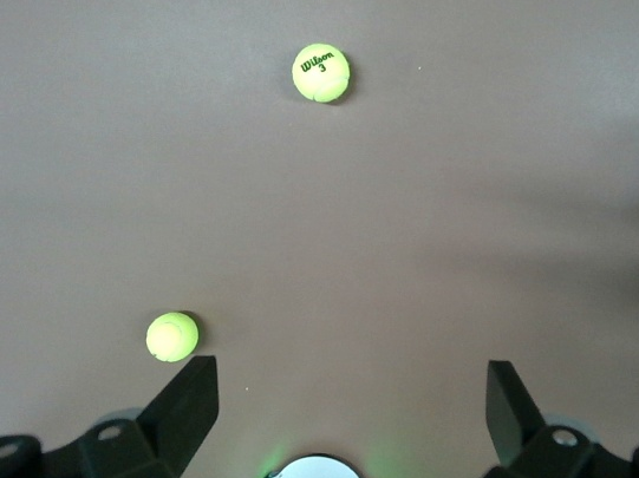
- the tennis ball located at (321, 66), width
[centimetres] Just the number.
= 6.8
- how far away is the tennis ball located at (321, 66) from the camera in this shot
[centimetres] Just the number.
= 53.4
